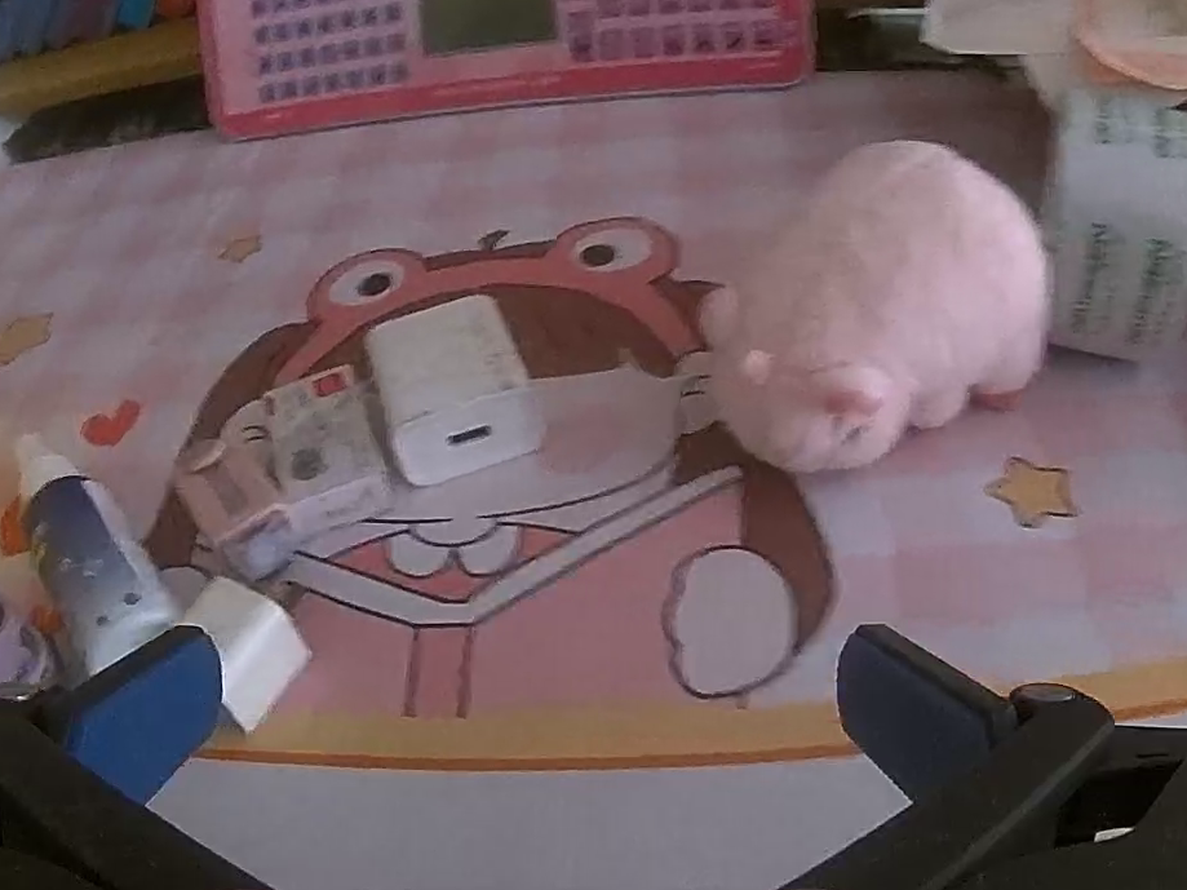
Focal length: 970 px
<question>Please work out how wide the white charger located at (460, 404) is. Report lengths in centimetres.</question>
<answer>About 4 centimetres across.</answer>
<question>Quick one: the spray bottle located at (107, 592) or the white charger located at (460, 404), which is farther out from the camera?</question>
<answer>The white charger is more distant.</answer>
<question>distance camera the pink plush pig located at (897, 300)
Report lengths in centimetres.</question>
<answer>I'd estimate 23 centimetres.</answer>
